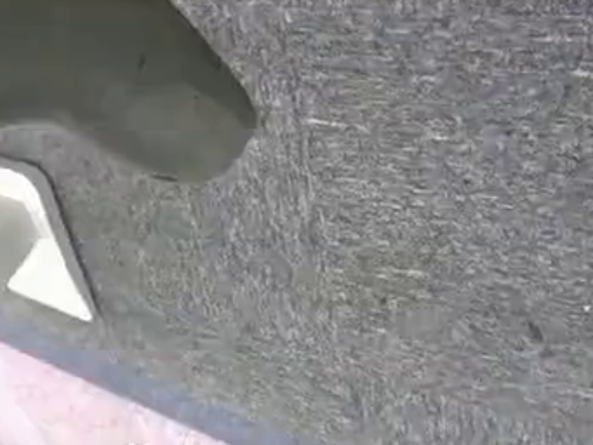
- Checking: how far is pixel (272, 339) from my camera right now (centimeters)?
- ~111.2 centimeters
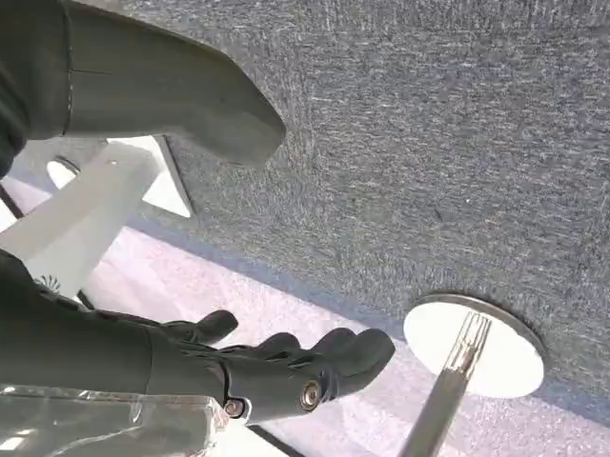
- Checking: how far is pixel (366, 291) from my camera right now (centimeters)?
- ~114.3 centimeters
